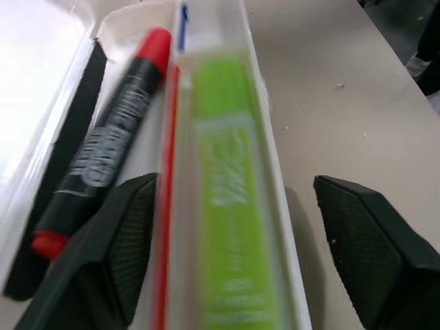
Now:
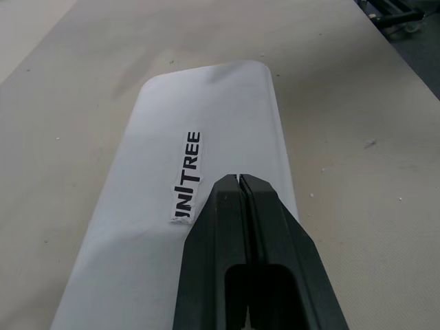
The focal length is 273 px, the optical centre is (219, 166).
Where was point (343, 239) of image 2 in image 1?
[312, 161]
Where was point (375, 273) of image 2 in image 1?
hidden
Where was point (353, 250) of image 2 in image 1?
[321, 171]
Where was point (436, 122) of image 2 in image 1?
[393, 68]
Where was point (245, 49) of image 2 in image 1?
out of view
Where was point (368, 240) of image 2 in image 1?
[333, 162]
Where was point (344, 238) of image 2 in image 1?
[313, 161]
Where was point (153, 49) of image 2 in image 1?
out of view
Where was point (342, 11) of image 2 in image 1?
out of view
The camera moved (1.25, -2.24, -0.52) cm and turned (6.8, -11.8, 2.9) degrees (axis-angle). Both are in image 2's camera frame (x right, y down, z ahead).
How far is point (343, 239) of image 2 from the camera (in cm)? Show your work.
Match in image 1: (312, 161)
Lens distortion: small
Corrected for the turn = (312, 161) rotated by (-6.8, 11.8, -2.9) degrees = (382, 188)
Shift in y = 188 - 239 = -51 px
Pixels from centre = 188 - 166 = 22 px
Depth = (focal length * move down - pixels from centre * move ahead) / shift = (273 * (-2.24) - 22 * (-0.52)) / (-51) = (-611.52 - (-11.44)) / (-51) = -600.08 / (-51) = 11.8 cm
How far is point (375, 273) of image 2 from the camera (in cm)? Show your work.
Match in image 1: hidden, so can't triangulate
Depth ≈ 10.5 cm
